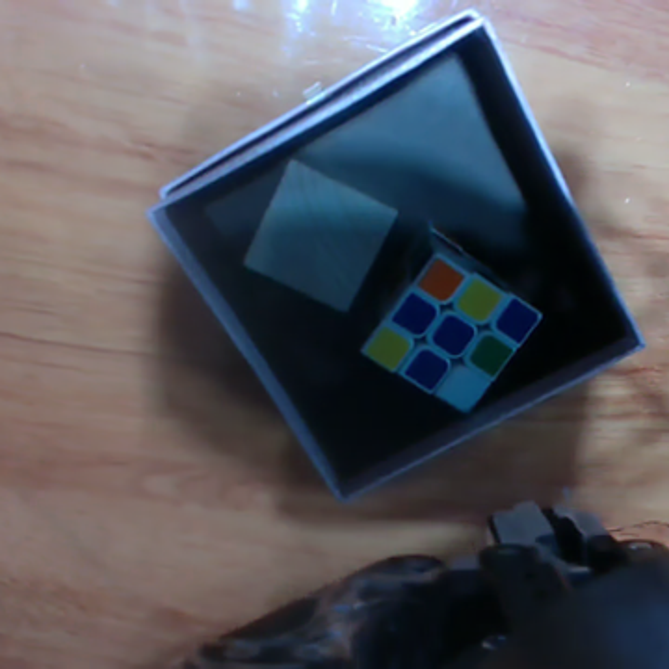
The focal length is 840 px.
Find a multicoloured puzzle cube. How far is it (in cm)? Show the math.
Location: (458, 324)
Edge pixels: (414, 384), (490, 281)
Size in the image = √((490 − 414)² + (384 − 281)²) = 128 px
Actual size ≈ 5.4 cm
Distance = focal length × actual size / size in the image = 840 × 5.4 / 128 = 35.4 cm
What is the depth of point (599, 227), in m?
0.410
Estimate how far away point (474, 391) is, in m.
0.359
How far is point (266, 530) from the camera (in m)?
0.450
